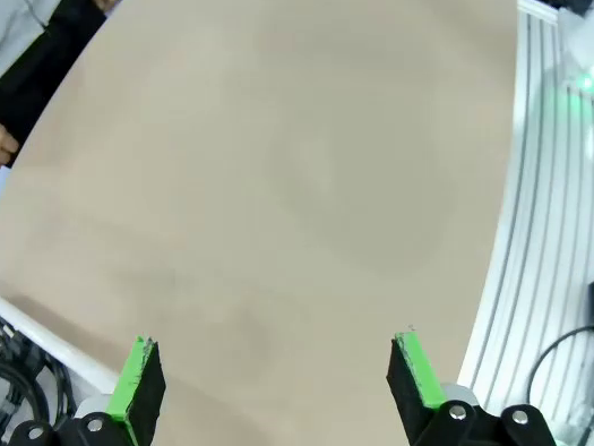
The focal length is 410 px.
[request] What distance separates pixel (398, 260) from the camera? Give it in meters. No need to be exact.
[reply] about 0.40 m
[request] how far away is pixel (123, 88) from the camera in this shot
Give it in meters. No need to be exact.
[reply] about 0.49 m
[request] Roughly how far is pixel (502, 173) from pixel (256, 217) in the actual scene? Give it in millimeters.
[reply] about 281 mm
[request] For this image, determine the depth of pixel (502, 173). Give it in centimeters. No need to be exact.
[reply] about 42 cm
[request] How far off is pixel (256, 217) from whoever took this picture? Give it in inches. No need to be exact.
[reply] about 17 in
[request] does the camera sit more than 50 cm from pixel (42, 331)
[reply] no
